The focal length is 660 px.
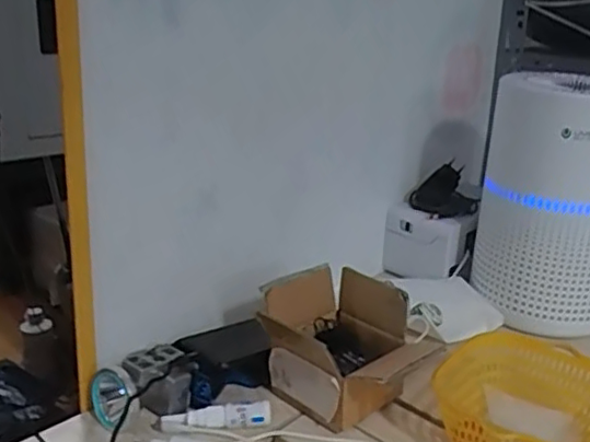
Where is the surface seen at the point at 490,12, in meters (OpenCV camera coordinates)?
(0.338, -0.360, 1.130)

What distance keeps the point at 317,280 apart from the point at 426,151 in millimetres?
428

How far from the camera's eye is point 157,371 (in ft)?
2.033

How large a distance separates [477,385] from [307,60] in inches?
17.42

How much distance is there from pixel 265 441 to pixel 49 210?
1736 millimetres

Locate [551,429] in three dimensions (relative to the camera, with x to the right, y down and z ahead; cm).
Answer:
(25.9, 21.1, 66.1)

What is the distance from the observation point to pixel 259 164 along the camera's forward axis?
33.34 inches

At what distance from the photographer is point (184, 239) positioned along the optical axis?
83.1 cm

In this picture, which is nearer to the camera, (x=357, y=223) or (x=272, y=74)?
(x=272, y=74)

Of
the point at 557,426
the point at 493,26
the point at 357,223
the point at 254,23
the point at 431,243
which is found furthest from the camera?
the point at 493,26

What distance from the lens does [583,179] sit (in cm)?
78.5

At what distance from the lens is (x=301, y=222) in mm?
962

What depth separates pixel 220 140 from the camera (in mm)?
753

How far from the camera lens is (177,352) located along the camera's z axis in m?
0.643

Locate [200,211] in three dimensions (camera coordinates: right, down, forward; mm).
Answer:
(-113, -11, 811)

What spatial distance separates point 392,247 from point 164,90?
0.473m

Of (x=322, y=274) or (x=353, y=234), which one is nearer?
(x=322, y=274)

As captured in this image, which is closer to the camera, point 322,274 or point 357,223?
point 322,274

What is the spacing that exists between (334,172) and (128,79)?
479 millimetres

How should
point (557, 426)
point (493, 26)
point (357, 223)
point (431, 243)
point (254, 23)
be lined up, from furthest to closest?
point (493, 26), point (357, 223), point (431, 243), point (254, 23), point (557, 426)

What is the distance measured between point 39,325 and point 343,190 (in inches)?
46.40

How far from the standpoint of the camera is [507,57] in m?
1.179

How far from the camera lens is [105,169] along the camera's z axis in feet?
2.087
